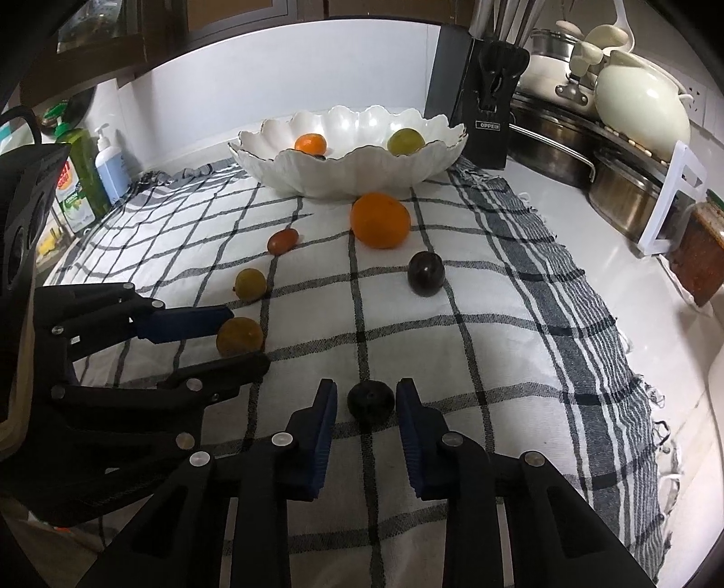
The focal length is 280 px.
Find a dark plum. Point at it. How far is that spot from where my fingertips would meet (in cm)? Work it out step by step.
Where the fingertips would meet: at (368, 388), depth ≈ 12.9 cm
Dark plum: at (370, 400), depth ≈ 12.2 cm
Forward = object depth - fingertip depth = 12.2 - 12.9 = -0.7 cm
Right of the fingertips ≈ 0.1 cm
Down from the fingertips ≈ 0.4 cm
Straight-line distance = sqrt(forward^2 + right^2 + down^2) = sqrt((-0.7)^2 + 0.1^2 + 0.4^2) = 0.8 cm
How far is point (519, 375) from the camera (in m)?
0.137
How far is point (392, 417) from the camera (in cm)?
12.7
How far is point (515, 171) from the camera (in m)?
0.354
